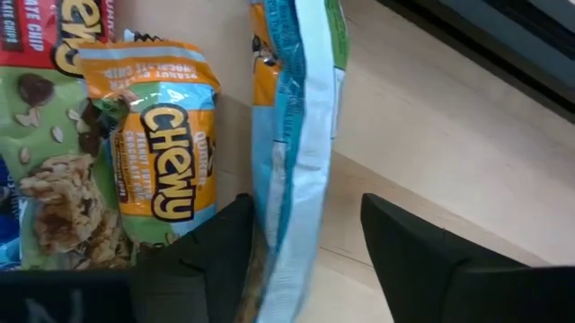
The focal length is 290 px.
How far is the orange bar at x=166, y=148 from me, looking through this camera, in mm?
Around 85 mm.
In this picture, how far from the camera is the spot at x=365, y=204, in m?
Around 0.103 m.
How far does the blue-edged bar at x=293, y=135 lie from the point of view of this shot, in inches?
Around 3.1 in.
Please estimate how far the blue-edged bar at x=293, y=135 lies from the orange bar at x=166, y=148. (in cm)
Around 3.8 cm.
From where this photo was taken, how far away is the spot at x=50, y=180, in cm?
Around 8.1 cm.
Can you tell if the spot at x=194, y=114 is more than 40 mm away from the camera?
Yes.
